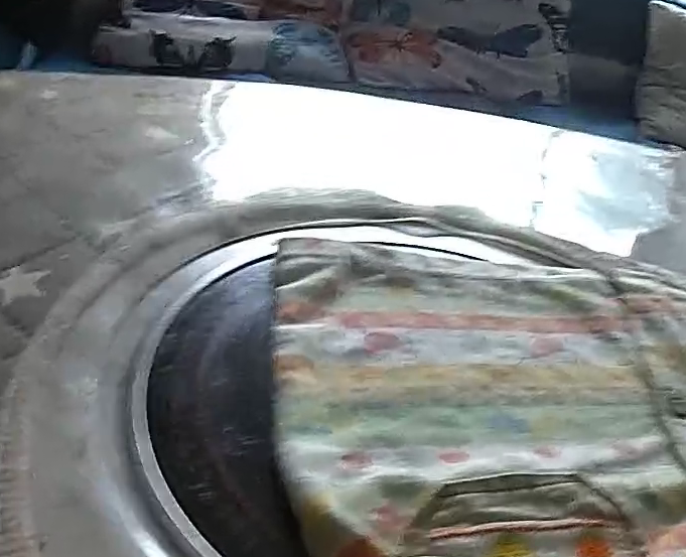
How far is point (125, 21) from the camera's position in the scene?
5.325ft

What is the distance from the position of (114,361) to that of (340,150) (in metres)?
0.24

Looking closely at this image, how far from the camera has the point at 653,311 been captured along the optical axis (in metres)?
0.34

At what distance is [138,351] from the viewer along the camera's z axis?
27.4 centimetres

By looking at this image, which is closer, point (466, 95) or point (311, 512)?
point (311, 512)

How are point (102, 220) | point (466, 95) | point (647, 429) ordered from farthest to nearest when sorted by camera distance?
point (466, 95)
point (102, 220)
point (647, 429)

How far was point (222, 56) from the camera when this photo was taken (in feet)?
5.29

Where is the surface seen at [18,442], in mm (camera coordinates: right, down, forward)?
(-107, 47, 224)

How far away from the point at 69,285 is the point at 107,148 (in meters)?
0.14

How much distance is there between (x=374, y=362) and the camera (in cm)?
28.4

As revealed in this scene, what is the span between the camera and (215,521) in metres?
0.21

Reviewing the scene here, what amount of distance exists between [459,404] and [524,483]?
46mm

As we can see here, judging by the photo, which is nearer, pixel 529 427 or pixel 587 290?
pixel 529 427

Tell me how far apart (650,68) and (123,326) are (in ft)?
6.63

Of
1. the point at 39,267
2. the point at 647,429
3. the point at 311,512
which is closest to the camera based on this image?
the point at 311,512

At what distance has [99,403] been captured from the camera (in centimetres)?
24.7

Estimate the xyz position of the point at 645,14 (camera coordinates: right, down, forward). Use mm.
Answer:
(815, -794, 1947)

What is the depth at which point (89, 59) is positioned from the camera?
158.4cm

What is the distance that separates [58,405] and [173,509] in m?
0.06

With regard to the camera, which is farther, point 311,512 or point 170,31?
point 170,31

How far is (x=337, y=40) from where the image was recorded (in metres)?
1.76

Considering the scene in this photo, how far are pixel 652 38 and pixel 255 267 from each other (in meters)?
1.96

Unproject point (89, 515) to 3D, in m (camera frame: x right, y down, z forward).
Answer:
(-0.078, 0.065, 0.206)
